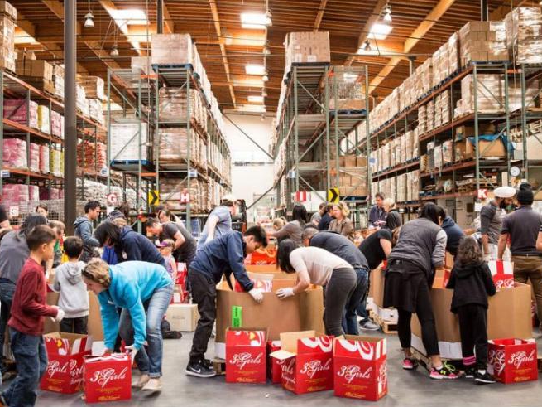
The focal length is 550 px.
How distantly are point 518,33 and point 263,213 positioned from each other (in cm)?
1644

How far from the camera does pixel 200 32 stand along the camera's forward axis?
23.1 meters

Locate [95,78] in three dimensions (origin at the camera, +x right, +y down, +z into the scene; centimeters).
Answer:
(-606, -432, 1903)

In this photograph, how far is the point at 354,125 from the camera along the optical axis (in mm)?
17160

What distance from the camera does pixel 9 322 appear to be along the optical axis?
4.15 metres

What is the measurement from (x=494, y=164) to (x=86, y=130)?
13.7m

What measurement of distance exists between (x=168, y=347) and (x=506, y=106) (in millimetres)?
9601

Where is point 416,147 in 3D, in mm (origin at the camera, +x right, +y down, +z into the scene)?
(4670, -1806, 17914)

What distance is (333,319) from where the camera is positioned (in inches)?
215

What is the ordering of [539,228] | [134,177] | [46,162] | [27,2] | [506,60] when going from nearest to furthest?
[539,228], [506,60], [46,162], [27,2], [134,177]

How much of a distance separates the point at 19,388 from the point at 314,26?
753 inches

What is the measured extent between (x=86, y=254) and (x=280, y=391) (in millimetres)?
3851

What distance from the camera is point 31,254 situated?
4273 mm

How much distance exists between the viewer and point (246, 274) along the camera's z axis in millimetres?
5410

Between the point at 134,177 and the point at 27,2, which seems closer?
the point at 27,2

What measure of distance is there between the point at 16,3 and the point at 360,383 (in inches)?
716

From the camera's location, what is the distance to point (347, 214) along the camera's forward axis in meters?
9.10

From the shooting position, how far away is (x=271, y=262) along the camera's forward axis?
10.4m

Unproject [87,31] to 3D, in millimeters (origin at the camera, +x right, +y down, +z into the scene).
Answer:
(-7137, -6654, 21382)

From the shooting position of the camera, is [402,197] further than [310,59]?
Yes

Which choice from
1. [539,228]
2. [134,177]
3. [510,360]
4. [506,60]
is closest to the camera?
[510,360]

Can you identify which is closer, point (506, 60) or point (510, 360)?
point (510, 360)

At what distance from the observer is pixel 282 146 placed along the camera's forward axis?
2213 cm
